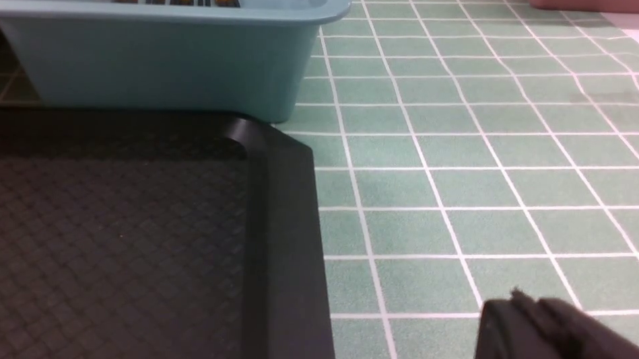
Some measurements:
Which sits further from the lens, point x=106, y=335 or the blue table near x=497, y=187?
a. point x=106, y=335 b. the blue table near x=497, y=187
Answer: b
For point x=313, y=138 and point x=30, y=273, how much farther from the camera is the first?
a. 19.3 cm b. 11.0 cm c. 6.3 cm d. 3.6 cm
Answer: b
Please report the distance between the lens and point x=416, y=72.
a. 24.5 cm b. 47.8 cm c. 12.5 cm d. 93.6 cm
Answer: b
